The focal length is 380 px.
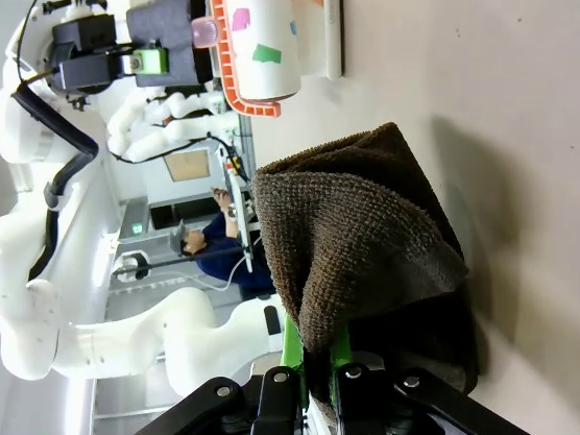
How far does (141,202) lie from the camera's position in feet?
17.918

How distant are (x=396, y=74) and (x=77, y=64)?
29.1 centimetres

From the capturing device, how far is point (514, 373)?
0.141 metres

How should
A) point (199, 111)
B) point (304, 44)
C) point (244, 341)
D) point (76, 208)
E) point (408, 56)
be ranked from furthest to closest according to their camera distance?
point (76, 208), point (199, 111), point (244, 341), point (304, 44), point (408, 56)

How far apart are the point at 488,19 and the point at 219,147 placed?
8.758 ft

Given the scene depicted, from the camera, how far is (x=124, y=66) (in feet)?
0.999

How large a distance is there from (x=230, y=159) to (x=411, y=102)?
2.121 metres

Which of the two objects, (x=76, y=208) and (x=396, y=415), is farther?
(x=76, y=208)

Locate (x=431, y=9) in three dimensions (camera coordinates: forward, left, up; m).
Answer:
(0.153, -0.066, 0.099)

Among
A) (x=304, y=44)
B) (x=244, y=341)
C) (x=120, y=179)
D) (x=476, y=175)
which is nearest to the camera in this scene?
(x=476, y=175)

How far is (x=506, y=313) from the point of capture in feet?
0.477

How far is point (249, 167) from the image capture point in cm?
203.4

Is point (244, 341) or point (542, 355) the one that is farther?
point (244, 341)

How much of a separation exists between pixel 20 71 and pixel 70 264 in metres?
3.617

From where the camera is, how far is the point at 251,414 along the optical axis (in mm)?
91

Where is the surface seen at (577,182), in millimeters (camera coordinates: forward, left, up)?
(99, -94, 12)

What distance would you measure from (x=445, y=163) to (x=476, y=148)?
2.5 centimetres

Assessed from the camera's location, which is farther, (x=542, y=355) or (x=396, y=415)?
(x=542, y=355)

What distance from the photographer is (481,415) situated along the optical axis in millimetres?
75

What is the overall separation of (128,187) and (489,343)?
5.733 metres

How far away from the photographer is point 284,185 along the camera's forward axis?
12.1cm

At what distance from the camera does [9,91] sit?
32.4 centimetres

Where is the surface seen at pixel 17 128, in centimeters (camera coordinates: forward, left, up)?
(34.5, 31.1, 10.0)
